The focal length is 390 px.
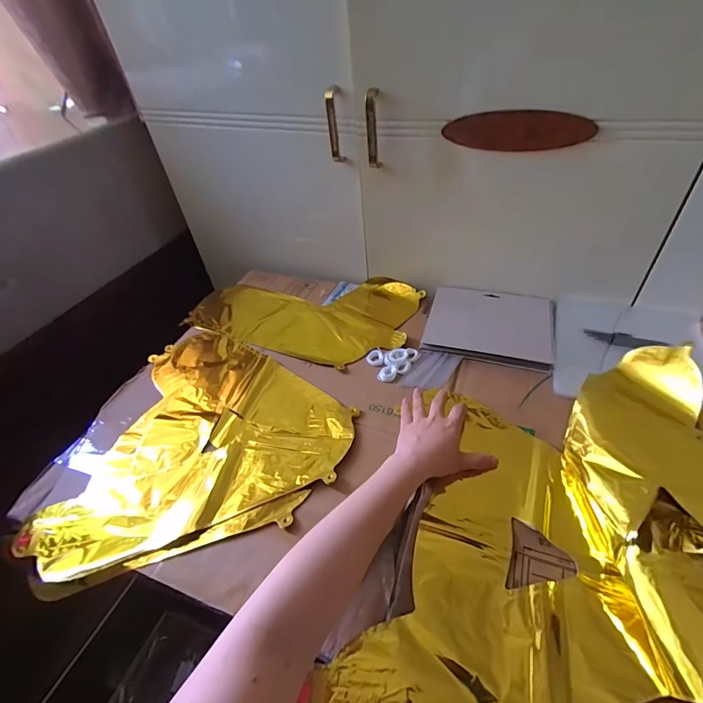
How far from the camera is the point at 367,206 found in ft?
2.327

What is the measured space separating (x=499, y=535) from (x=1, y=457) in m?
0.954

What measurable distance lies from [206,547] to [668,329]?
74.3 cm

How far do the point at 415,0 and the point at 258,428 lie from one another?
63.7 cm

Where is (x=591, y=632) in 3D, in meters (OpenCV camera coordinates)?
(0.219, 0.256, 0.338)

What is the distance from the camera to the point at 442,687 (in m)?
0.327

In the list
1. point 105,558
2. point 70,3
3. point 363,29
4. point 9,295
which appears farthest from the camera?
point 70,3

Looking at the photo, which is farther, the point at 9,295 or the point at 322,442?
the point at 9,295

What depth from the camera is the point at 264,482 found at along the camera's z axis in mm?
479

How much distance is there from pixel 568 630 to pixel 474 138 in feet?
1.958

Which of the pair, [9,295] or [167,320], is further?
[167,320]

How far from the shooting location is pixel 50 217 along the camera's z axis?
2.664 feet

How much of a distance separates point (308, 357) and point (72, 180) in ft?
2.113

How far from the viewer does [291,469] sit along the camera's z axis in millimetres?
487

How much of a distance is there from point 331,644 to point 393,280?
0.599 m

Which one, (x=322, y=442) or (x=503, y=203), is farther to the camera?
(x=503, y=203)

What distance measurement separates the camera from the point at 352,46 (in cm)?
55.2

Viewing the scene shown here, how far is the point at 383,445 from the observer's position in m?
0.507

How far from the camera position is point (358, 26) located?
0.543 metres

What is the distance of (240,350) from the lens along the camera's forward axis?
2.186 ft

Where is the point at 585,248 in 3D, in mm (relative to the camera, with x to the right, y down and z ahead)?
(385, -168, 631)

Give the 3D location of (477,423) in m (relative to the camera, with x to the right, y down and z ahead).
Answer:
(0.168, 0.097, 0.511)

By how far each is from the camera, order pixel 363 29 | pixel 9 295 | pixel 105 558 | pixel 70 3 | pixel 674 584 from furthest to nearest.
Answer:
pixel 70 3 > pixel 9 295 > pixel 363 29 > pixel 105 558 > pixel 674 584
